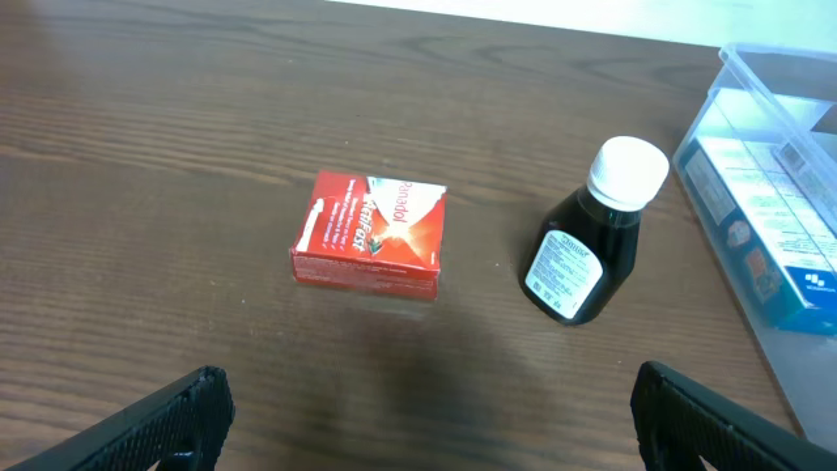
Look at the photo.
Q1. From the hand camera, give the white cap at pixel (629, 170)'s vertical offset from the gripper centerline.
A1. Up 1.7 cm

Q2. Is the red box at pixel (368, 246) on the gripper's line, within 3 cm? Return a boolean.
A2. False

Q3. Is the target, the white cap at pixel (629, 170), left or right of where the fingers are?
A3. Right

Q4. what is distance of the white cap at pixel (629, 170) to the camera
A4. 18.3 cm

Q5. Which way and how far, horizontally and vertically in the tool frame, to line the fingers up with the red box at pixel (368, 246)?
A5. Left 3.0 cm / down 4.0 cm

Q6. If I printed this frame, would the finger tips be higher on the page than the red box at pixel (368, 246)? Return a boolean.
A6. False

